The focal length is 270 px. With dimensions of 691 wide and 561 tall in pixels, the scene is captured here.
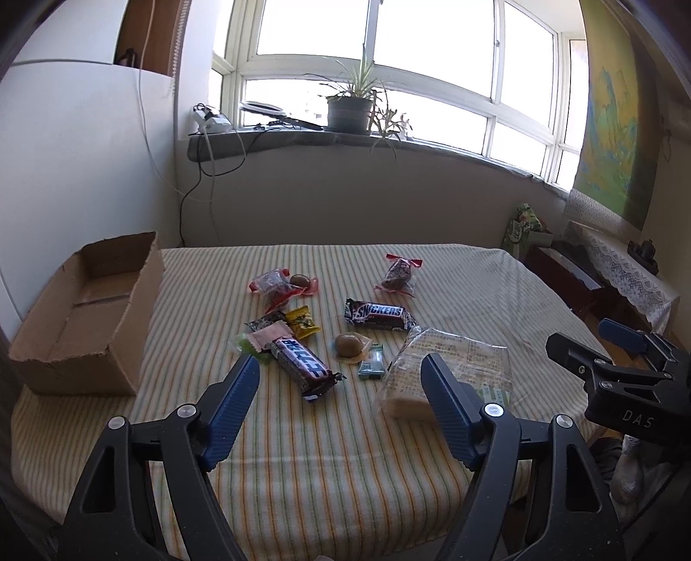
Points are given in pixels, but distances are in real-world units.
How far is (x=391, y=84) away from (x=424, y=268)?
1320mm

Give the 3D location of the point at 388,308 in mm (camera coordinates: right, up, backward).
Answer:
(54, -25, -299)

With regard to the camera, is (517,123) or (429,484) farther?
(517,123)

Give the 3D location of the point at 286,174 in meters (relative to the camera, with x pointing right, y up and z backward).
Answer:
(-0.146, 0.307, -0.668)

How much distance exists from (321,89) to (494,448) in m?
1.562

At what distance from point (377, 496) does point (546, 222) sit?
4.008ft

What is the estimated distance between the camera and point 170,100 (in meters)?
0.476

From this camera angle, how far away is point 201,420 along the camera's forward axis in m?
0.065

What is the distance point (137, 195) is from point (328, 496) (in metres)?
0.640

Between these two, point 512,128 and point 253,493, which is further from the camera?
point 512,128

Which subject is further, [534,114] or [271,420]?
[534,114]

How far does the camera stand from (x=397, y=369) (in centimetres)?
20.4

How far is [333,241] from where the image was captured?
2.589 feet

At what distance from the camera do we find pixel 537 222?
0.767 m

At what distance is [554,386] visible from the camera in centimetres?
21.9

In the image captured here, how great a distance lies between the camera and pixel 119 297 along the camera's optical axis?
0.275 meters

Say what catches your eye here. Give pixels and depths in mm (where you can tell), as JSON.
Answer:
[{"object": "open cardboard box", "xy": [87, 311]}, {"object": "blue label", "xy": [302, 360], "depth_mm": 219}, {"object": "small green packet", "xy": [372, 367], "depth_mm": 237}, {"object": "striped cloth table", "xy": [328, 458], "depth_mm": 165}, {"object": "red bow", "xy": [400, 274], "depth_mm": 348}, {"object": "yellow packet", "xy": [303, 322], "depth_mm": 280}]

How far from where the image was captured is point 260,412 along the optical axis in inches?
7.52
